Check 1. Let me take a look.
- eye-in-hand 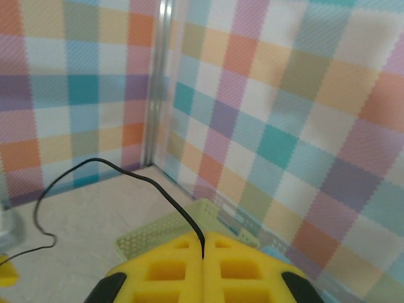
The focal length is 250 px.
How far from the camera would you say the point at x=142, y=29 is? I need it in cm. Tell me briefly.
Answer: The point at x=142, y=29 sits about 74.5 cm away.
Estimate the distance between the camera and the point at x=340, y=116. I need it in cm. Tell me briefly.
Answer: It's roughly 49.1 cm from the lens.
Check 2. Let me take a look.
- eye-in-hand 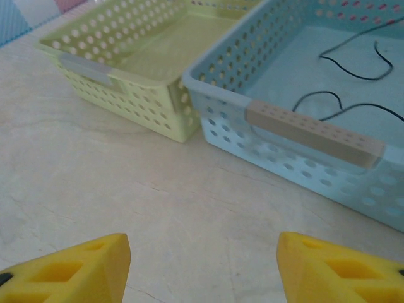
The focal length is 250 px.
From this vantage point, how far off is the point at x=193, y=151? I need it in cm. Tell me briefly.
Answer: Close to 25.4 cm.
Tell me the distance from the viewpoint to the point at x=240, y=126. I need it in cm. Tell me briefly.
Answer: Depth: 19.7 cm.
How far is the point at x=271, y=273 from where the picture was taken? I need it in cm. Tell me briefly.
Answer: It's 17.4 cm away.
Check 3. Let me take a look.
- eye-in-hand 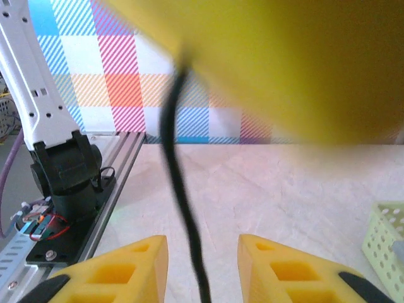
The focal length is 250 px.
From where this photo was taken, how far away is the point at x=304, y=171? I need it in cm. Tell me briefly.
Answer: Roughly 52.8 cm from the viewpoint.
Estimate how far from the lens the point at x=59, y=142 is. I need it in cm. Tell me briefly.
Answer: That's 33.4 cm.
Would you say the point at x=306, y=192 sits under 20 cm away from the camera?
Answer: Nope.
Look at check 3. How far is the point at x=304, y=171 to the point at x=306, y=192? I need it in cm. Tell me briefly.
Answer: The distance is about 6.9 cm.
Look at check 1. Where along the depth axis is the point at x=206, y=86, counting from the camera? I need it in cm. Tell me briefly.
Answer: It's 72.7 cm away.
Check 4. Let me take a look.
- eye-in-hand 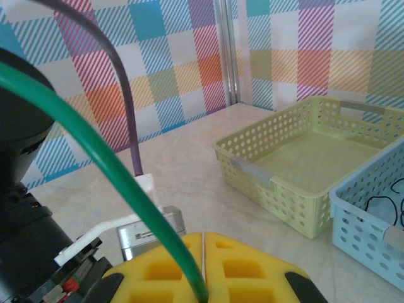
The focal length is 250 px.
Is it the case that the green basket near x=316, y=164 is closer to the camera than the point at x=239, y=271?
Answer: Nope.
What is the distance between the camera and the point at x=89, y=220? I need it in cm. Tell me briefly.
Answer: Approximately 44.1 cm.
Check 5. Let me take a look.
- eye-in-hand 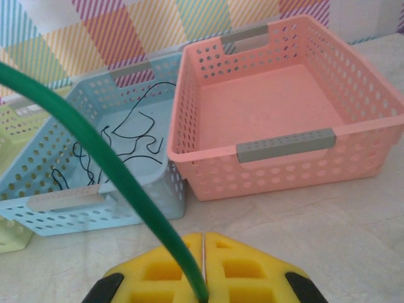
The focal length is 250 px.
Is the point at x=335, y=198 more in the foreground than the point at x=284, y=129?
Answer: Yep.
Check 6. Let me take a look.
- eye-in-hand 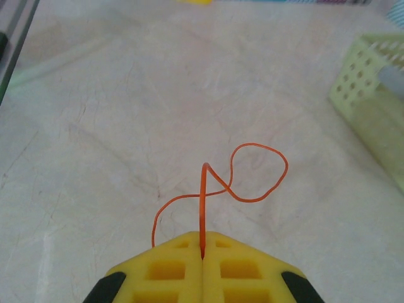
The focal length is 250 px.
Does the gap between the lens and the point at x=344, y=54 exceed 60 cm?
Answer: Nope.
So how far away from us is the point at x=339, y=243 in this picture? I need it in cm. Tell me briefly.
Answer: The point at x=339, y=243 sits about 20.6 cm away.
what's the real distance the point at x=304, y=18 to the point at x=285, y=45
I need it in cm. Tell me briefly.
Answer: ~14.1 cm
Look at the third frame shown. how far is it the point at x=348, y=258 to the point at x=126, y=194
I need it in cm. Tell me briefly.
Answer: 37.6 cm or so.
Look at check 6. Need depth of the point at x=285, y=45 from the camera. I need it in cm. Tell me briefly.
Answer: About 41.2 cm from the camera.
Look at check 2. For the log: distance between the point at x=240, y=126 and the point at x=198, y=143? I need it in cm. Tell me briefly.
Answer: That's roughly 7.2 cm.
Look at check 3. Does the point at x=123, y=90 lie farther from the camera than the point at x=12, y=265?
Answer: Yep.
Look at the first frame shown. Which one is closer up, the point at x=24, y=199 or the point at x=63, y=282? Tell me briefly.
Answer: The point at x=63, y=282 is nearer the lens.
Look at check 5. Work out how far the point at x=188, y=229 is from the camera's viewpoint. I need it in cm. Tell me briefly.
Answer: Close to 26.8 cm.
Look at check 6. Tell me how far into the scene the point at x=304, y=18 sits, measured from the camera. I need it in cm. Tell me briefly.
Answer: Maybe 49.5 cm.
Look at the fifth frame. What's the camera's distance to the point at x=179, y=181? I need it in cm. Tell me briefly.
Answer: The camera is 26.8 cm from the point at x=179, y=181.
